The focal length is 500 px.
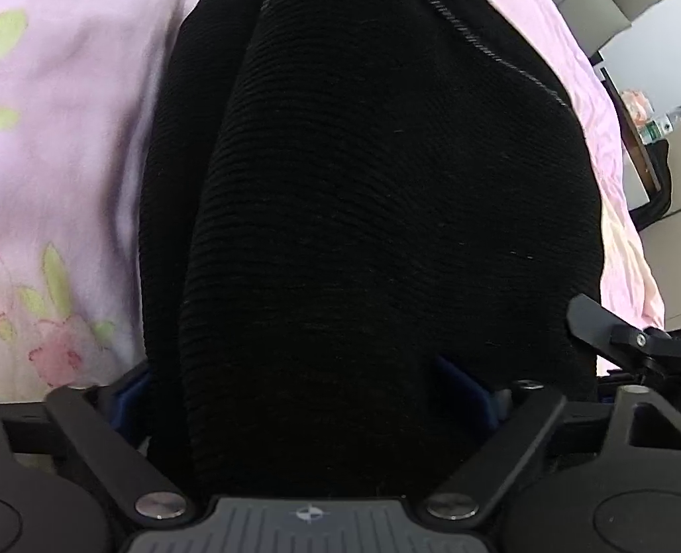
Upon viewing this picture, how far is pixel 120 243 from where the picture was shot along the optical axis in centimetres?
14.7

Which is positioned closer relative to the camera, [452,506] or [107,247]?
[452,506]

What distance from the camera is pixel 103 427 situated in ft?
0.258

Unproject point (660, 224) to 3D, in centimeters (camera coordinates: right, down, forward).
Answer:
(140.3, -19.9, 183.4)

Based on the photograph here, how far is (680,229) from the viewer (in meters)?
1.761

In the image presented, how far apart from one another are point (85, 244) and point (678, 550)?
0.159m

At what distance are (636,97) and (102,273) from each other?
1.780 meters

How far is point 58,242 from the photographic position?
130 millimetres

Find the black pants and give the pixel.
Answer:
(371, 213)

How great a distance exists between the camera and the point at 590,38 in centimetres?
126.5

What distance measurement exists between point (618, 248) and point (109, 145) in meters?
0.979

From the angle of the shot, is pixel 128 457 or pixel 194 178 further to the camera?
pixel 194 178

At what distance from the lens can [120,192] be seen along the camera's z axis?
0.498 ft

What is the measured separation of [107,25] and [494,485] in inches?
7.78

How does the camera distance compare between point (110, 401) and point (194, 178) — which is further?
point (194, 178)

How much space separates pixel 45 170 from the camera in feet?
0.432

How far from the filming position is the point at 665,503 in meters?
0.056

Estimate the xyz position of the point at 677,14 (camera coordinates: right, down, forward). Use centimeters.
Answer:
(129.8, -94.6, 135.5)
